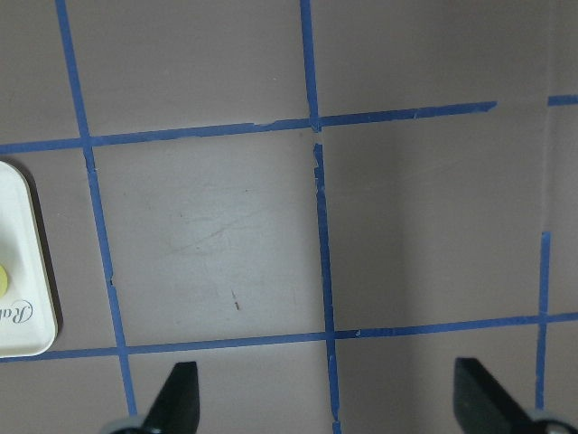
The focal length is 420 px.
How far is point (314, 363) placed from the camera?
489mm

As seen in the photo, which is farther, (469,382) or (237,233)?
(237,233)

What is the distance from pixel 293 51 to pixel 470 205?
0.246m

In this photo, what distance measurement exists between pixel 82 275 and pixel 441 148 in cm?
41.3

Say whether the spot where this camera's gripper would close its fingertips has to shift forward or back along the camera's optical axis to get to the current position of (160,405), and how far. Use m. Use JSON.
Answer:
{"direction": "back", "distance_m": 0.044}

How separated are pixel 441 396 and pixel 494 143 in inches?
11.74

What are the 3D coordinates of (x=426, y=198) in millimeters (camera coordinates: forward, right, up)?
(448, 145, 22)

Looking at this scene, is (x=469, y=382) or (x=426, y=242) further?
(x=426, y=242)

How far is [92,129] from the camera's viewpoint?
43.4cm

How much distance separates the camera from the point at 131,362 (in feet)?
1.606

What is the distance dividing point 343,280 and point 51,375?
0.362 metres

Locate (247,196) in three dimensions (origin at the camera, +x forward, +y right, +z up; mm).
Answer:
(448, -47, 24)

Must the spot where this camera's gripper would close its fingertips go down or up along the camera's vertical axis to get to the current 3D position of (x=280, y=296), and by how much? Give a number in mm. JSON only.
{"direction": "down", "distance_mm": 30}

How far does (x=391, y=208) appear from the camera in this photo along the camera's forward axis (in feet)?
1.479

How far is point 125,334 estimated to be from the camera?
18.98 inches

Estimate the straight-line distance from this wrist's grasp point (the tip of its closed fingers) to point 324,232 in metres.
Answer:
0.300

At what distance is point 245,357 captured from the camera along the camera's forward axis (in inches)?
19.20

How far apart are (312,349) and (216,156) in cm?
24.4

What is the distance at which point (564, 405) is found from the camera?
50.0 centimetres

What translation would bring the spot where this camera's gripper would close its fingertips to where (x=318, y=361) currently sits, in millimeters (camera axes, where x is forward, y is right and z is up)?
(328, 19, -109)

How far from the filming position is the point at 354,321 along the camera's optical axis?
478mm

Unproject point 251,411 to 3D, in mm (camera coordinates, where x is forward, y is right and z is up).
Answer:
(503, -48, -232)

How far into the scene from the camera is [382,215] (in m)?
0.452

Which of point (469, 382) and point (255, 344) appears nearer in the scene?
point (469, 382)

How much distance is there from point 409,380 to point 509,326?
13.0 centimetres
